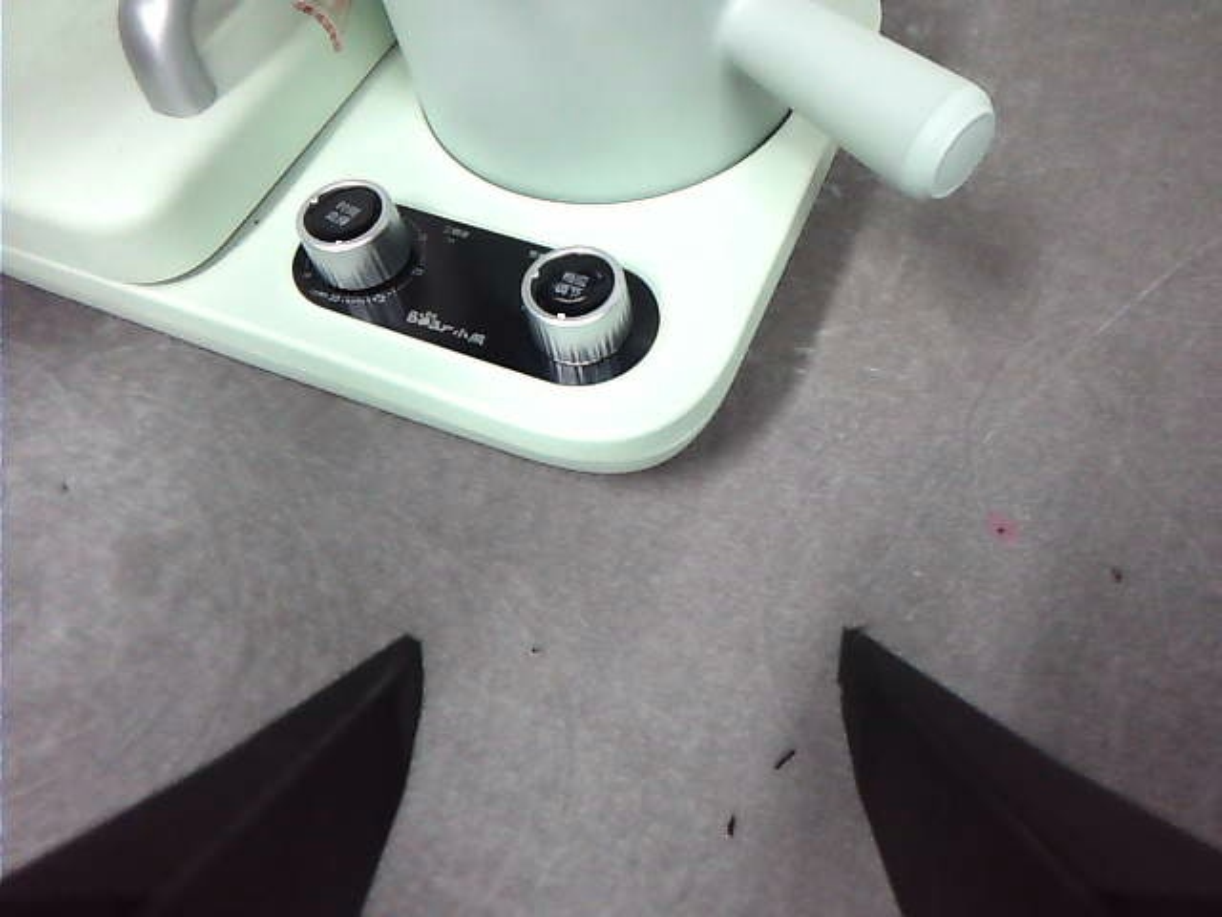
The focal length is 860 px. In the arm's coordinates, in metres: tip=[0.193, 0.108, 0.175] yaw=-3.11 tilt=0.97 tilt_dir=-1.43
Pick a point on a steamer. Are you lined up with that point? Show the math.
Steamer: pixel (575, 98)
Going straight down, the gripper lands at: (706, 852)
Offset right in the picture ≈ -0.025 m
Offset up in the picture ≈ 0.199 m
Picture right, in the arm's axes = (cos(yaw), sin(yaw)) = (cos(-3.11), sin(-3.11)) = (-1.000, -0.032)
Picture up, in the arm's axes = (-sin(yaw), cos(yaw)) = (0.032, -1.000)
Move = offset right × picture right + offset up × picture up = -0.025 × (-1.000, -0.032) + 0.199 × (0.032, -1.000) = (0.031, -0.198) m
Goal = tip + move = (0.193, 0.108) + (0.031, -0.198) = (0.224, -0.090) m
Distance to move = √(0.031² + (-0.198)²) = 0.200 m
Lined up (within 0.02 m)? 0.200 ≥ 0.02, so no
